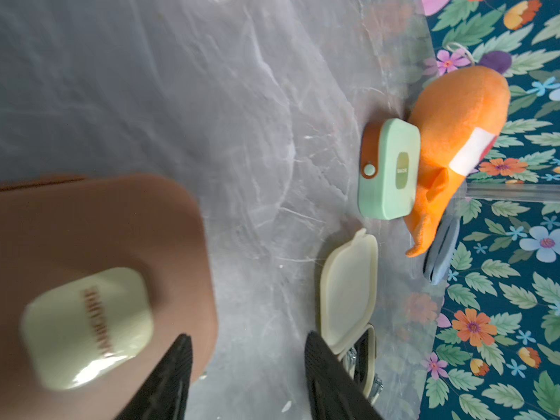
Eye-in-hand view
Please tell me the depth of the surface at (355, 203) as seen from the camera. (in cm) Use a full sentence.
From where the picture was taken, the surface at (355, 203) is about 28.4 cm away.

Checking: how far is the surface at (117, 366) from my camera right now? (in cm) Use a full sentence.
Relative to the camera, the surface at (117, 366) sits at a depth of 9.2 cm.

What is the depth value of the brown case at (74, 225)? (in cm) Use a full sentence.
From the viewpoint of this photo, the brown case at (74, 225) is 7.7 cm away.

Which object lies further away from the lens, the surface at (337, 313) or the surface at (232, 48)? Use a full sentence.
Checking the surface at (337, 313) against the surface at (232, 48), the farther from the camera turns out to be the surface at (337, 313).

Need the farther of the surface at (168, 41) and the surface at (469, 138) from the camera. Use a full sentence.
Depth comparison of the surface at (168, 41) and the surface at (469, 138): the farther is the surface at (469, 138).

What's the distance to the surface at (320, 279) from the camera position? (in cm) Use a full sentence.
The distance between the camera and the surface at (320, 279) comes out to 24.7 cm.

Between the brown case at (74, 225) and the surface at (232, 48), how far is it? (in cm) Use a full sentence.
The segment joining the surface at (232, 48) and the brown case at (74, 225) has a length of 13.2 cm.

